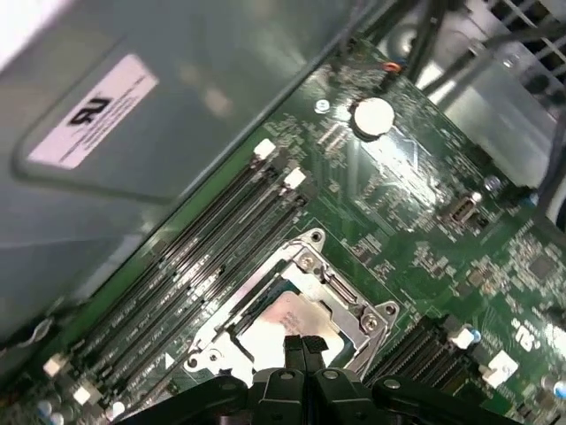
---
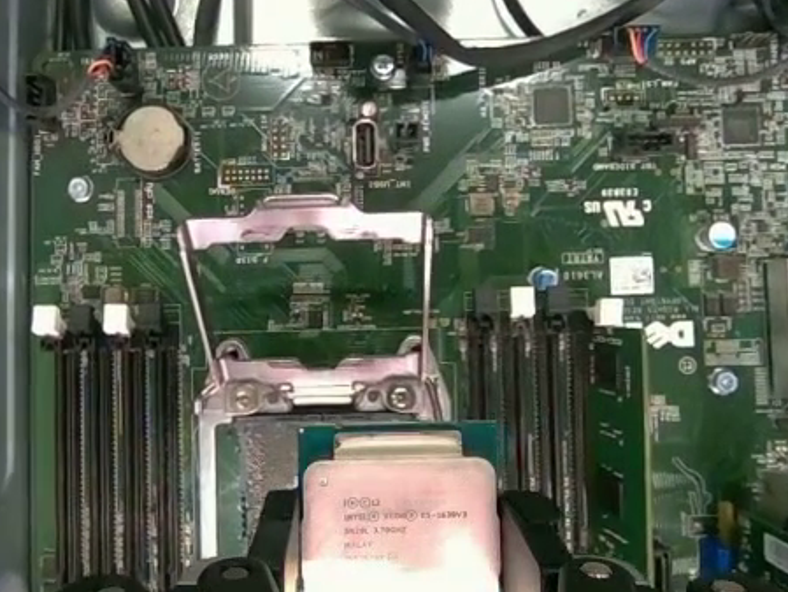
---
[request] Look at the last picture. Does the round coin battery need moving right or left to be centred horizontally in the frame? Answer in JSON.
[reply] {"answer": "right"}
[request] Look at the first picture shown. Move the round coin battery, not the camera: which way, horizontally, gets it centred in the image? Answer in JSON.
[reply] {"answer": "left"}
